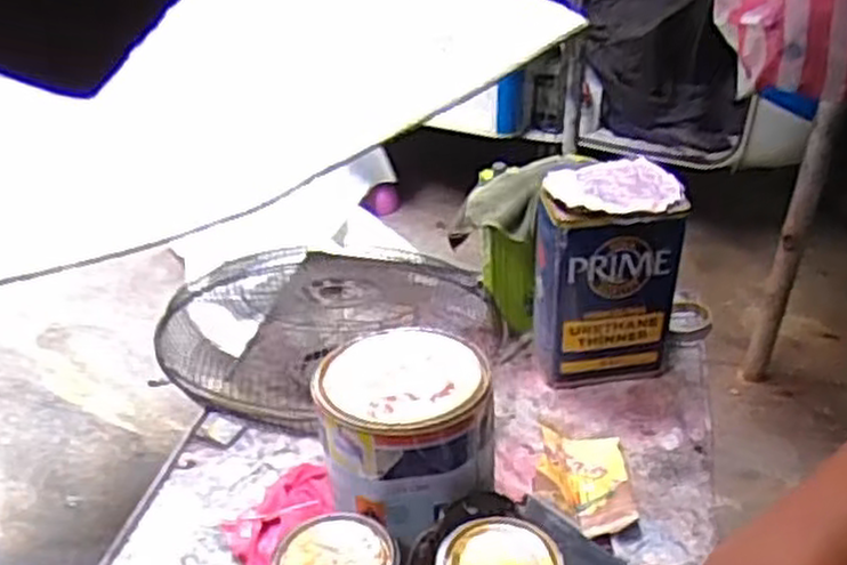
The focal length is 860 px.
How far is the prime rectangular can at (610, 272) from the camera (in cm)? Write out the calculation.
Edge pixels: (614, 160), (607, 380)
Actual span ≈ 28.0 cm
Span in pixels = √((614 - 607)² + (380 - 160)²) = 220 px
Distance = focal length × actual span / span in pixels = 860 × 28.0 / 220 = 109.5 cm
